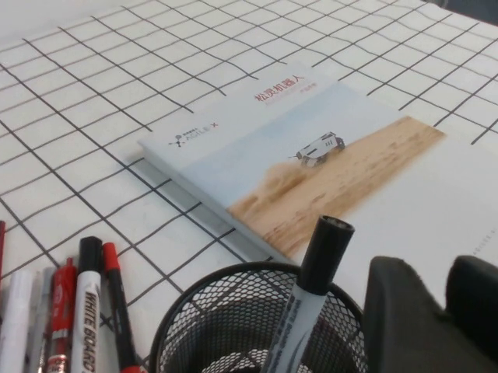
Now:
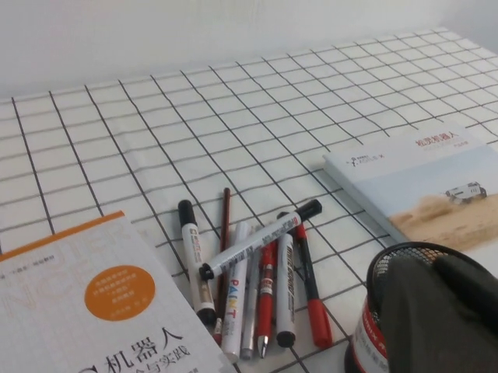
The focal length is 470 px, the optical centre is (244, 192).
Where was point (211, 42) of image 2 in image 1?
out of view
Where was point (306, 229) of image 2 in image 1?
[119, 254]
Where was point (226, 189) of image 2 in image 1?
[1, 223]
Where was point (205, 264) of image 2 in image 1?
out of view
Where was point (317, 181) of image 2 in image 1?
[136, 177]
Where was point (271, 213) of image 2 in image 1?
[69, 241]
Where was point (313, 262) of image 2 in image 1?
[129, 303]
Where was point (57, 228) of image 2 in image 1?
out of view
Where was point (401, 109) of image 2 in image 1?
[238, 58]
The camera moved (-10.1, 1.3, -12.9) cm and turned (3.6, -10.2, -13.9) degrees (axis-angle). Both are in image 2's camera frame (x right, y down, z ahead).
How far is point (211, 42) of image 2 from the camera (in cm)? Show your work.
Match in image 1: out of view, so can't triangulate
Estimated depth ≈ 72.1 cm
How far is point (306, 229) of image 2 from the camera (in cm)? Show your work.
Match in image 1: (119, 254)
Lens distortion: small
Without the rotation = (119, 254) rotated by (-3.6, 10.2, 13.9) degrees = (190, 260)
Disparity in x = 190 - 306 = -116 px
Pixels from centre = 190 - 244 = -54 px
Depth = (focal length * move right - pixels from centre * move ahead) / disparity = (470 * (-10.1) - (-54) * (-12.9)) / (-116) = (-4747 - 696.6) / (-116) = -5443.6 / (-116) = 46.9 cm
